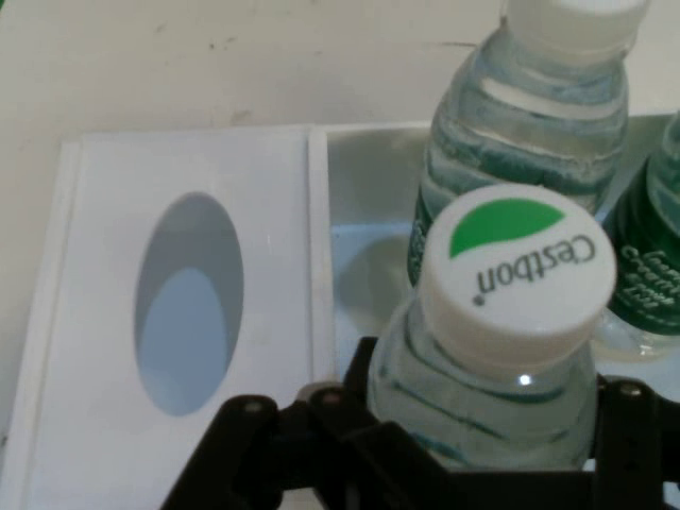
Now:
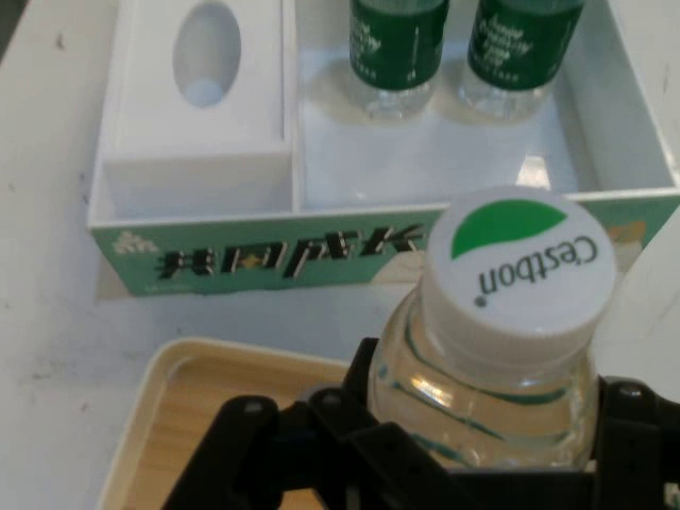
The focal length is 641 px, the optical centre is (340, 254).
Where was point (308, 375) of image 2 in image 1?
out of view
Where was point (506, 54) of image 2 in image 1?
[667, 299]
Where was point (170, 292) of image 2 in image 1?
out of view
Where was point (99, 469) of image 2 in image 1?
out of view
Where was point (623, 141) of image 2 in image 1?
out of view
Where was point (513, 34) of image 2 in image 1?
out of view
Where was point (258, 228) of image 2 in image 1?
out of view
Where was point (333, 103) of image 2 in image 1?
[380, 309]
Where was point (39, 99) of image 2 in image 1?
out of view
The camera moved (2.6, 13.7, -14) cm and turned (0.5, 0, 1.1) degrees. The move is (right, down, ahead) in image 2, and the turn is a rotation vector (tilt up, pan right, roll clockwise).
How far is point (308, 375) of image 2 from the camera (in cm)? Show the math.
In image 1: out of view, so can't triangulate
Estimated depth: about 35.5 cm
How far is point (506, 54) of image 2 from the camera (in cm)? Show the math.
In image 1: (667, 299)
Lens distortion: small
Corrected for the turn = (667, 299) rotated by (-0.5, 0, -1.1) degrees = (668, 298)
Parallax in y = 298 - 54 = 244 px
Pixels from centre = 298 - 254 = 44 px
Depth = (focal length * move down - pixels from centre * move ahead) / parallax = (641 * 13.7 - 44 * (-14)) / 244 = (8781.7 - (-616)) / 244 = 9397.7 / 244 = 38.5 cm
